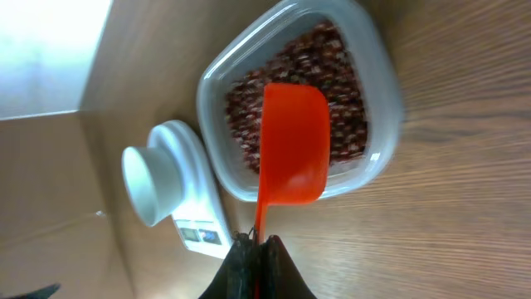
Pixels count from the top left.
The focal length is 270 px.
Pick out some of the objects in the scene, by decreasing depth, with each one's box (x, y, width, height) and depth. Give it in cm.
white kitchen scale: [122, 120, 110, 138], 37.3 cm
white cup: [122, 147, 61, 80], 34.7 cm
clear plastic container: [197, 0, 207, 201], 18.5 cm

